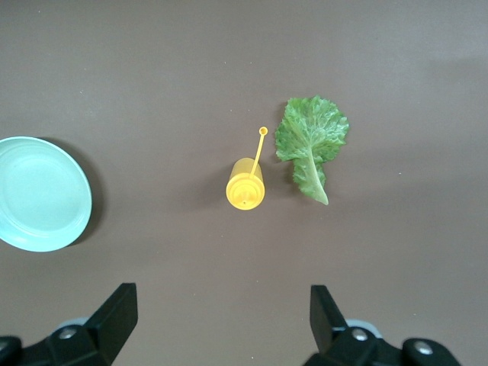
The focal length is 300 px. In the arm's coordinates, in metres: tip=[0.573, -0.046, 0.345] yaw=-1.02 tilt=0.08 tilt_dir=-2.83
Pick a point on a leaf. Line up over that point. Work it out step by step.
Leaf: pixel (310, 140)
Spot straight below the gripper: (238, 203)
Error right in the image ≈ 0.112 m
Error up in the image ≈ 0.067 m
Image right, in the arm's axes = (cos(yaw), sin(yaw)) = (cos(-1.02), sin(-1.02)) = (0.523, -0.852)
Image up, in the arm's axes = (-sin(yaw), cos(yaw)) = (0.852, 0.523)
Move = error right × image right + error up × image up = 0.112 × (0.523, -0.852) + 0.067 × (0.852, 0.523) = (0.116, -0.060) m
Target = tip + move = (0.573, -0.046) + (0.116, -0.060) = (0.689, -0.106) m
Length of the move = √(0.116² + (-0.060)²) = 0.131 m
Lined up before the move (within 0.02 m)? 0.131 ≥ 0.02, so no
